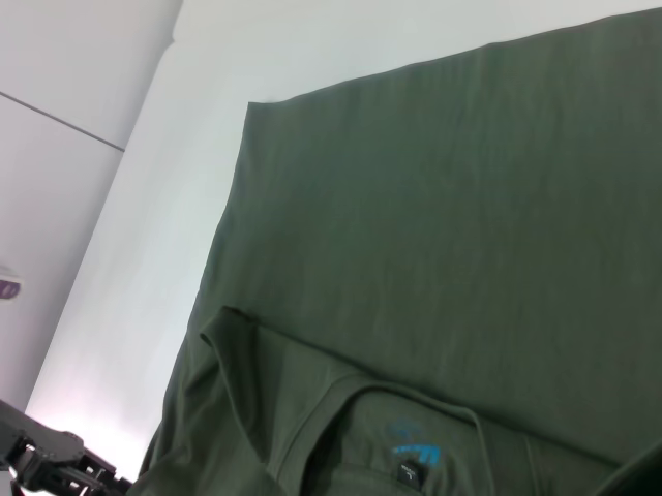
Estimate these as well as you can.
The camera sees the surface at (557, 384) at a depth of 31.3 cm.
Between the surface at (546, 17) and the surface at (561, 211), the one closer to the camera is the surface at (561, 211).
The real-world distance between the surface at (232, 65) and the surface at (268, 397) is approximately 39.5 cm.
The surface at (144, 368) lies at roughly 62.2 cm from the camera.
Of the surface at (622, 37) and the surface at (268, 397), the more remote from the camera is the surface at (268, 397).
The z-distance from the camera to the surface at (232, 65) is 69.5 cm.
